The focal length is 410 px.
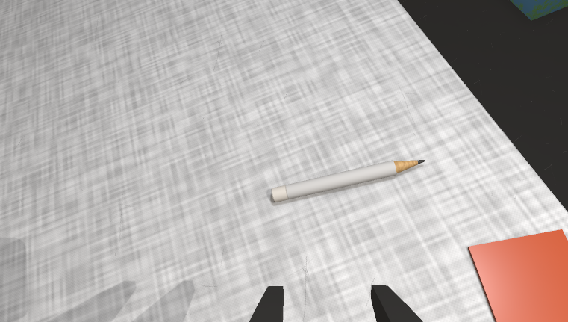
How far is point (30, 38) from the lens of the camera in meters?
0.606

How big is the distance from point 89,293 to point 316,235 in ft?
0.712

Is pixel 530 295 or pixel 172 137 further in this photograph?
pixel 172 137

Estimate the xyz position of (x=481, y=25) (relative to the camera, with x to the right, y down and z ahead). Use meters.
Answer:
(0.751, -0.514, 1.576)

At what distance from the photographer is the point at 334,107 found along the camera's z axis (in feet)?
1.442

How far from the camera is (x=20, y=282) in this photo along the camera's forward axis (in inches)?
15.96

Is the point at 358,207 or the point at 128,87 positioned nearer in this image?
the point at 358,207

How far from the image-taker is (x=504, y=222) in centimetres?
34.5

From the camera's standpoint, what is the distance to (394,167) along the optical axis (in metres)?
0.376

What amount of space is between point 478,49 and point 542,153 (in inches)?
18.38

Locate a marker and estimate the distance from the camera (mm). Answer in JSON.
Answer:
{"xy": [341, 179], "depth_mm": 380}

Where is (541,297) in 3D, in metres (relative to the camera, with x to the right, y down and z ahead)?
(0.193, 0.102, 0.308)

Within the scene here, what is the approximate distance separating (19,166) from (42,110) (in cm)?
8.1

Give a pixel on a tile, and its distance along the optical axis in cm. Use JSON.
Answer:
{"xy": [536, 287], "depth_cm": 31.3}

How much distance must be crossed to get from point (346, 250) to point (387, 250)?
0.035m

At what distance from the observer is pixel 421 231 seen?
13.98 inches

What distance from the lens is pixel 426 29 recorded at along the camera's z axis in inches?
63.76

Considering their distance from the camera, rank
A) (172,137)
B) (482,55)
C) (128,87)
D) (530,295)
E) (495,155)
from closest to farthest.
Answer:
(530,295) → (495,155) → (172,137) → (128,87) → (482,55)

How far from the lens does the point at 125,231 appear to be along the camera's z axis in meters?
0.412
